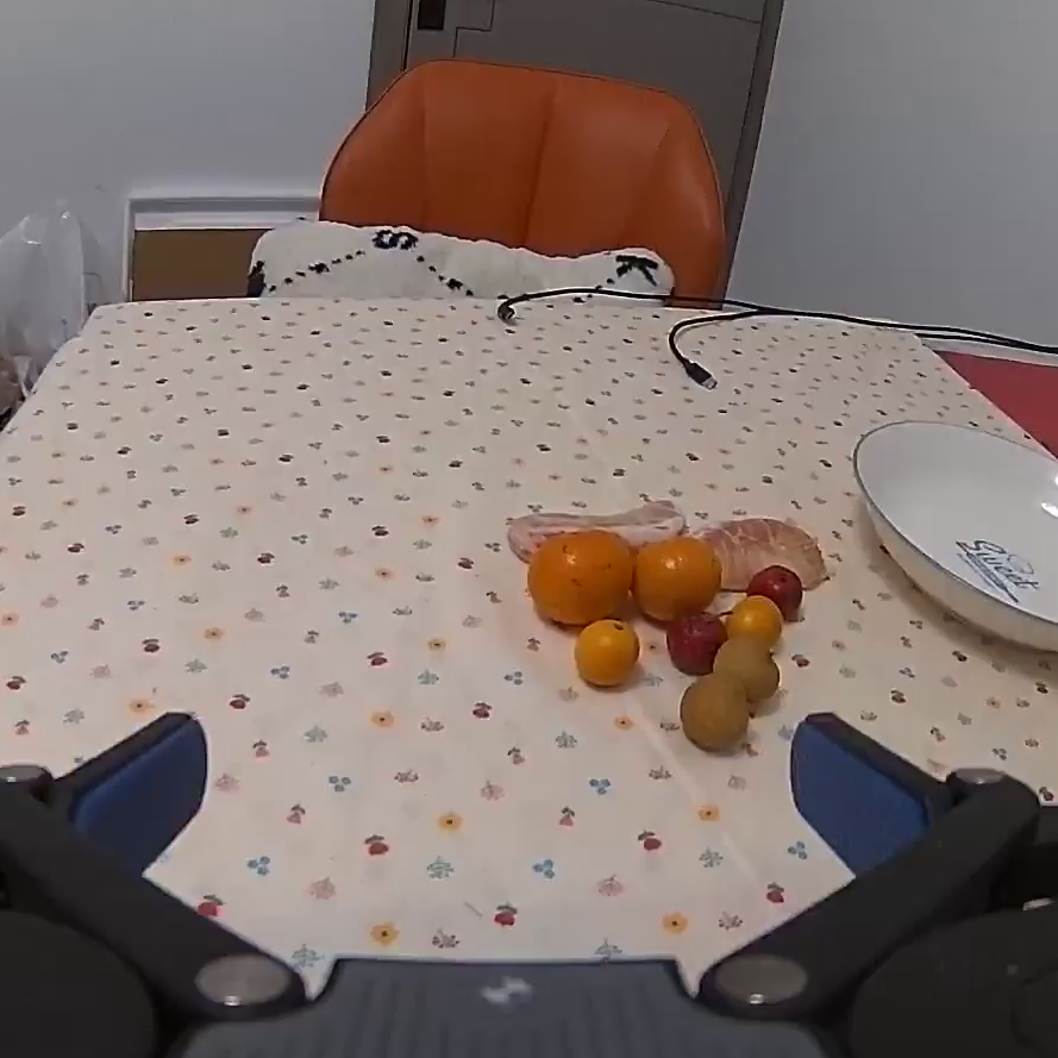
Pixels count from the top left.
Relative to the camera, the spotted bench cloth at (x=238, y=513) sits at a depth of 405 mm.
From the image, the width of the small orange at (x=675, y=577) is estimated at 38 mm.
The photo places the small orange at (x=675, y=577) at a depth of 359 mm.
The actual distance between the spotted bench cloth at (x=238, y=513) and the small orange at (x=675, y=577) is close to 202 mm.
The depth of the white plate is 461 mm.
